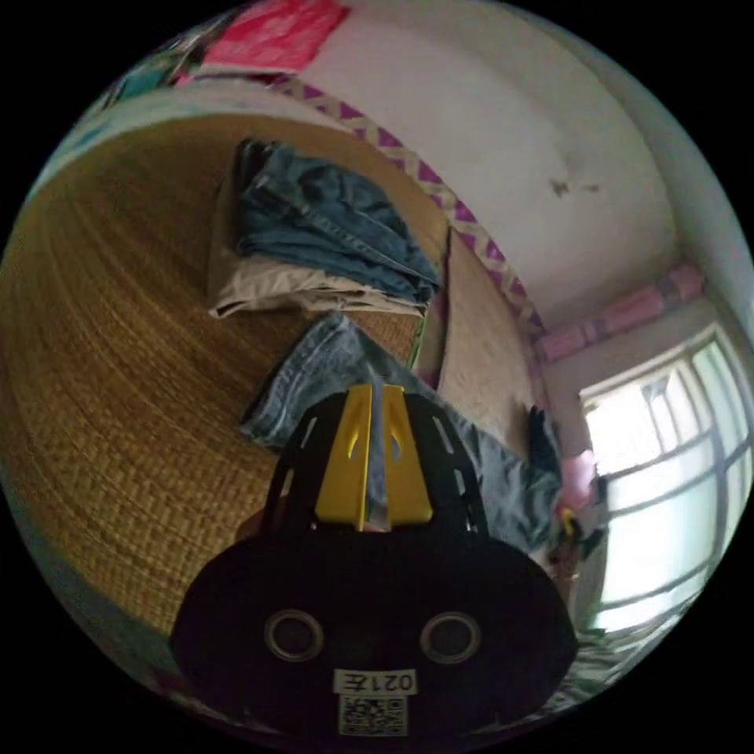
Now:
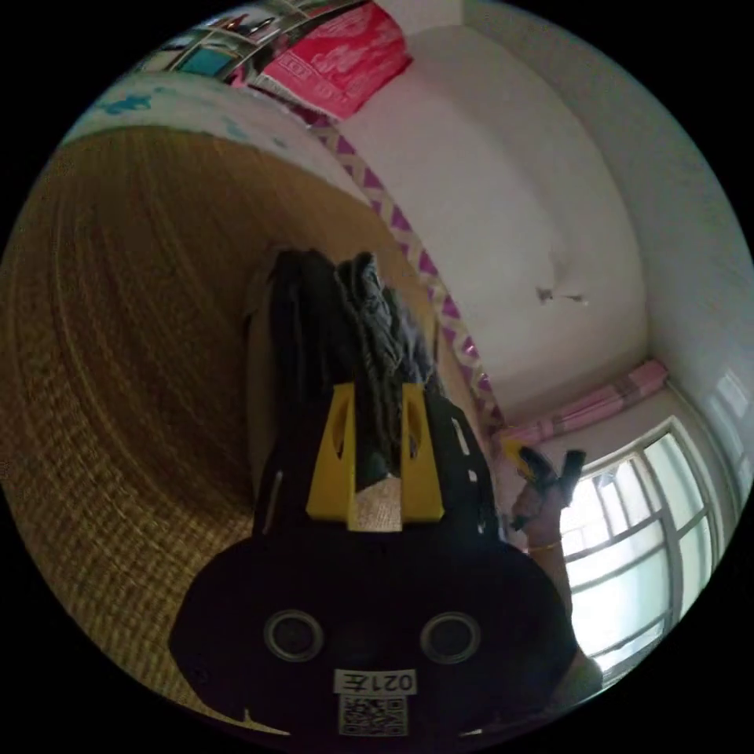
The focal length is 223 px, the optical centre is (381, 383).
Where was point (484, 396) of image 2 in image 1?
[519, 301]
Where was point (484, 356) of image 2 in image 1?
[511, 258]
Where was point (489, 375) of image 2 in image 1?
[521, 279]
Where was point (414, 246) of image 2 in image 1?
[410, 159]
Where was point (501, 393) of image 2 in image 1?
[537, 297]
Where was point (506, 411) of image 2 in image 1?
[546, 316]
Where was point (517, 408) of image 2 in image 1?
[556, 312]
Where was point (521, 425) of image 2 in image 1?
[563, 329]
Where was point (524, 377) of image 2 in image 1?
[558, 278]
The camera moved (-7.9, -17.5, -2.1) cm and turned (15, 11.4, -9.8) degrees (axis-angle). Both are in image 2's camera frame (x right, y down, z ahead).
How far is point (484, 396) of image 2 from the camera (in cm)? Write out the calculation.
In image 1: (519, 301)
Lens distortion: too large to triangulate
Depth ≈ 224.5 cm
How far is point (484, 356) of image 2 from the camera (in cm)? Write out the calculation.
In image 1: (511, 258)
Lens distortion: too large to triangulate
Depth ≈ 202.7 cm
